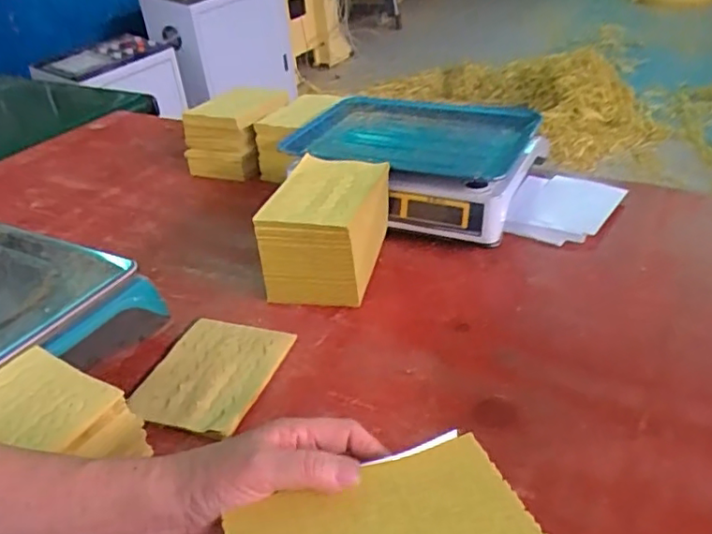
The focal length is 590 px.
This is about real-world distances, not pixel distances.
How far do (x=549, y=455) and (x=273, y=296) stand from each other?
14.10 inches

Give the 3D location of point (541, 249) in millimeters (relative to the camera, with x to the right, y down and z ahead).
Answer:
(244, -23, 773)

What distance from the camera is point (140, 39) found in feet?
7.27

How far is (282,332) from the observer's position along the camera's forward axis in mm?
661

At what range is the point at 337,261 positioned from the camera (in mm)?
659

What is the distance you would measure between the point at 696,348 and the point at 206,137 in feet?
2.54

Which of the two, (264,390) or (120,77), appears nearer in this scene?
(264,390)

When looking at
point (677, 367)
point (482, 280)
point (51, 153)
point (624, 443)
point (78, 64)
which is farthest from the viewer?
point (78, 64)

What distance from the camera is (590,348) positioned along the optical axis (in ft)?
1.98

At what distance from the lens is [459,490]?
34.4 cm

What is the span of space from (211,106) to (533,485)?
80.2 cm

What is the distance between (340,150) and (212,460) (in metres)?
0.59

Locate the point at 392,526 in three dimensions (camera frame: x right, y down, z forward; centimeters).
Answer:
(2.0, 14.5, 33.1)

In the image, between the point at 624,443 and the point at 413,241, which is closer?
the point at 624,443

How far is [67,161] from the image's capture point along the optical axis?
3.700ft

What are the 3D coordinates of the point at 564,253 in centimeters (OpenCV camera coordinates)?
(26.9, -1.8, 76.1)

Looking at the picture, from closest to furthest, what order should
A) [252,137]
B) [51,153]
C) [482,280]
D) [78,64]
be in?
1. [482,280]
2. [252,137]
3. [51,153]
4. [78,64]

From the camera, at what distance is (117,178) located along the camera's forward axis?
3.493 ft

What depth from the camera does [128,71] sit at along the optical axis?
2.10 metres

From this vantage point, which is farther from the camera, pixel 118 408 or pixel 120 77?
pixel 120 77

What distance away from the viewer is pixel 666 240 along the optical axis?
0.77m

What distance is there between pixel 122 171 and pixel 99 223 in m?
0.23

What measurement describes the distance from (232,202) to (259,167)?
0.09 metres
